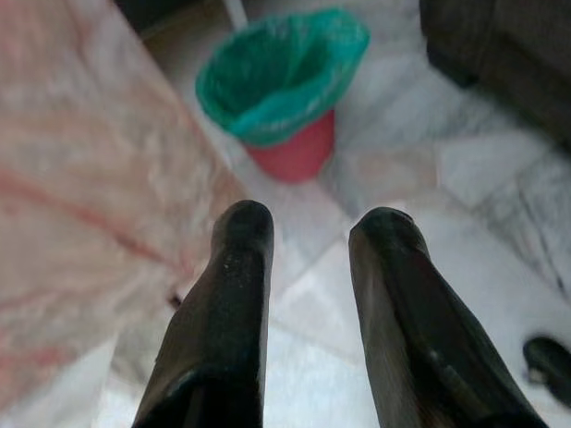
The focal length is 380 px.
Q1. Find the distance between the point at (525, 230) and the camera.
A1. Estimated at 73.3 cm.

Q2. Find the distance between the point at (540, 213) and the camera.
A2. Estimated at 74.2 cm.

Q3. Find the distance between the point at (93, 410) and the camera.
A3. Estimated at 78.2 cm.

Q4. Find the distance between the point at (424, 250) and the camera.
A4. Estimated at 8.5 cm.

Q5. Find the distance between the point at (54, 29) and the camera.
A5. Estimated at 26.2 cm.

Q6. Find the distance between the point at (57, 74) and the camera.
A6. Estimated at 28.3 cm.

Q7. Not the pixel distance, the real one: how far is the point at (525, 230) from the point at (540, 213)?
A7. Around 5.1 cm, point to point.

